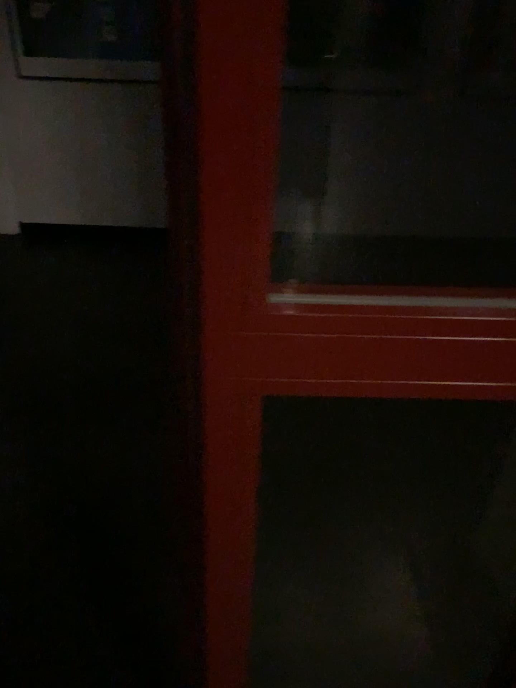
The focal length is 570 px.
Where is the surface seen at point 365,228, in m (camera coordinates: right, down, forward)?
(0.63, -0.62, 3.29)

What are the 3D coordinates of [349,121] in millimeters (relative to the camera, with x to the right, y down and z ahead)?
(484, -1129, 2990)

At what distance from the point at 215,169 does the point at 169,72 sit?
0.33 feet

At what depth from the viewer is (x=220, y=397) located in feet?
1.78

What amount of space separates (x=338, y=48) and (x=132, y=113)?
109 cm

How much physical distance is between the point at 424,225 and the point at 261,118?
10.1 ft

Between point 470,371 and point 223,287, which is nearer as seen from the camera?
point 223,287

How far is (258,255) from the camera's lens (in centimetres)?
47

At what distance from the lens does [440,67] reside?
2.86m

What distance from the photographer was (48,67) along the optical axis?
9.27ft

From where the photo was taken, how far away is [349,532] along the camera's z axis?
5.41 feet

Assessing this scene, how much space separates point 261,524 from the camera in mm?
1682

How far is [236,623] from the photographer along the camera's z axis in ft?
2.45

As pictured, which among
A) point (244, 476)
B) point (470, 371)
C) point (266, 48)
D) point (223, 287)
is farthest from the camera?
point (244, 476)

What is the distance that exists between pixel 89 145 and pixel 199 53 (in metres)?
2.90

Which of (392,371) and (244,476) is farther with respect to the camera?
(244,476)

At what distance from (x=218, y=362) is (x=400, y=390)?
0.58ft

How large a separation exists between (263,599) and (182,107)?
1327 mm

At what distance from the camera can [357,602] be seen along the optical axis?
146cm

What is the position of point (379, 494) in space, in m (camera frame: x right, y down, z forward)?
(0.38, 0.49, 1.77)

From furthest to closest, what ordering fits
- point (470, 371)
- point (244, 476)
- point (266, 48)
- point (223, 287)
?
point (244, 476), point (470, 371), point (223, 287), point (266, 48)

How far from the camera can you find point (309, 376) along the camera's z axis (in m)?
0.53
